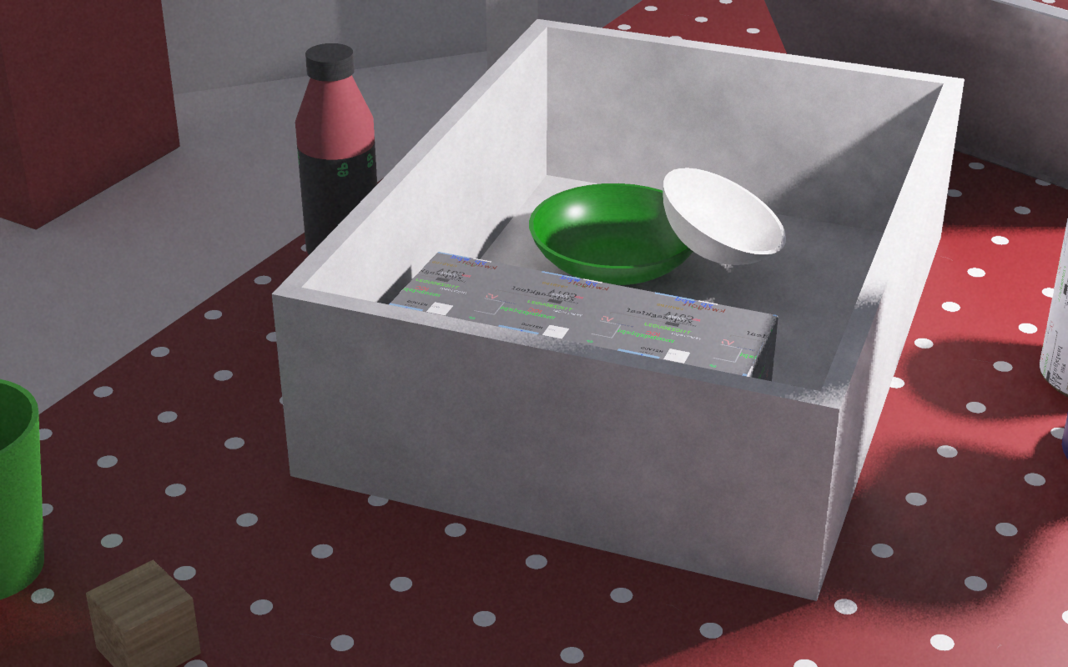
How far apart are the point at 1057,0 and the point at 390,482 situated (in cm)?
92.3

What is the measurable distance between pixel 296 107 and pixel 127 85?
0.420m

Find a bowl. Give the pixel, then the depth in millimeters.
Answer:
[608,233], 1157 millimeters

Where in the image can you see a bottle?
(333,142)

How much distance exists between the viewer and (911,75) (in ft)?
3.632

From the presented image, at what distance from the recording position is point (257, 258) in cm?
286.7

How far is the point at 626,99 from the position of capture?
3.889 feet

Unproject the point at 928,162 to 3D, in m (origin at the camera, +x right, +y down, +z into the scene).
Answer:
(0.236, -0.102, 1.000)

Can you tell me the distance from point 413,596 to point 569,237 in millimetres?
364

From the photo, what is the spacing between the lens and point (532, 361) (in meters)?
0.837

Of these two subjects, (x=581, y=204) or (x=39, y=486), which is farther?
(x=581, y=204)

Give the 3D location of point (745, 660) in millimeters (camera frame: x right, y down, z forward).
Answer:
(103, 160, 816)

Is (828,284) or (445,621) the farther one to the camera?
(828,284)

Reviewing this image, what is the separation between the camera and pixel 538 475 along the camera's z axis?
0.875 m

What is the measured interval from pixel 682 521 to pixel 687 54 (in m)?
0.413

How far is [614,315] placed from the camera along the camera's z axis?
950 millimetres

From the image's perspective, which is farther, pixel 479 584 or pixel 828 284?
pixel 828 284

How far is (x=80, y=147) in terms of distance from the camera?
9.794 ft

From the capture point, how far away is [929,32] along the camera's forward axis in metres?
1.159
